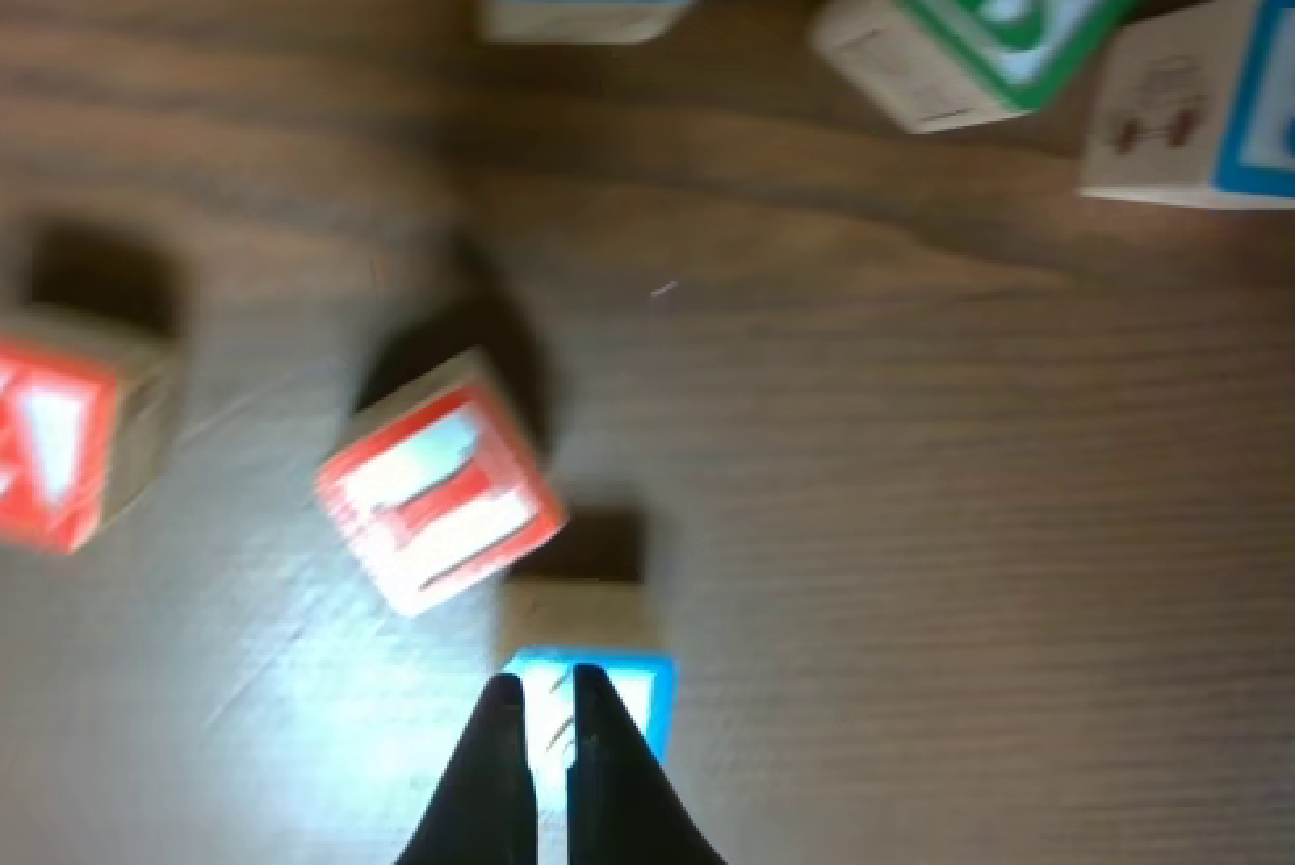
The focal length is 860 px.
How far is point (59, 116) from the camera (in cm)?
14.7
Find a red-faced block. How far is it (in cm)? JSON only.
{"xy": [439, 503], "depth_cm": 13.7}
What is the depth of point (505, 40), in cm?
14.8
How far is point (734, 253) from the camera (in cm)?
15.9
